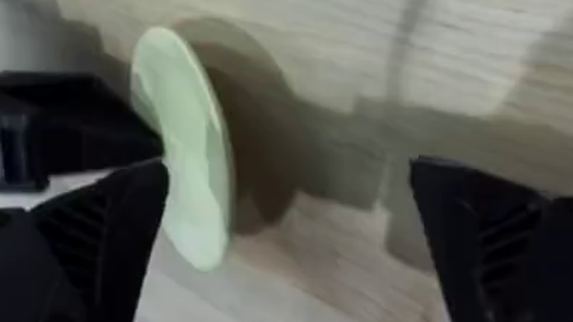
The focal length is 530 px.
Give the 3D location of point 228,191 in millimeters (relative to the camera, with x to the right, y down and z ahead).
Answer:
(-24, 12, 216)

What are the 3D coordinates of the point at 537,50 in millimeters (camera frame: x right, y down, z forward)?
(85, -38, 178)

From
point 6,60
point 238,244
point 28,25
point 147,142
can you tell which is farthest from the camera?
point 6,60

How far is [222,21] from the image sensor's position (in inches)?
9.66

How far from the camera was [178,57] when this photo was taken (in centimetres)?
22.9

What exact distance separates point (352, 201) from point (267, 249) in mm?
62

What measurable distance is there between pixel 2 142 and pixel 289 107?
12.8cm

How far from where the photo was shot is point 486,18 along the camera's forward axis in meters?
0.183

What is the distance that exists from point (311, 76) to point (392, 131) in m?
0.043

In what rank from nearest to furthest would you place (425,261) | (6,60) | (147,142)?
(425,261), (147,142), (6,60)

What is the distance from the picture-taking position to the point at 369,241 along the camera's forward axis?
0.242m

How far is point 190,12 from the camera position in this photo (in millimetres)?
254

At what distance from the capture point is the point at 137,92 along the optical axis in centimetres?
28.3

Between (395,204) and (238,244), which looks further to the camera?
(238,244)

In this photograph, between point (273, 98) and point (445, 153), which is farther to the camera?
point (273, 98)

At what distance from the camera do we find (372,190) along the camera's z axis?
9.14 inches

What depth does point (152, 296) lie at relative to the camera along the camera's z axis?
1.153 ft

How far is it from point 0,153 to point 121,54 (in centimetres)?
8.5

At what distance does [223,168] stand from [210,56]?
68 millimetres

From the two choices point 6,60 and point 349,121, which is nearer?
point 349,121

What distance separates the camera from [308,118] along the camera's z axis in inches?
9.36

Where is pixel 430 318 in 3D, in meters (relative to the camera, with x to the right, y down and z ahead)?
(0.063, 0.069, 0.238)
